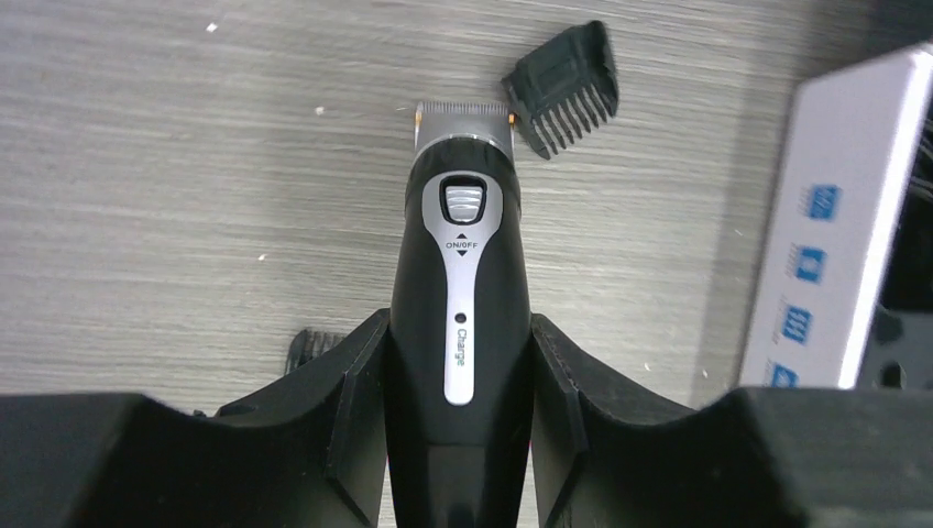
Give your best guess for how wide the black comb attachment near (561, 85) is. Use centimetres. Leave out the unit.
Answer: 5.0
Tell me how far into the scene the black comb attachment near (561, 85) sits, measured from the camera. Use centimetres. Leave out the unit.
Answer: 21.0
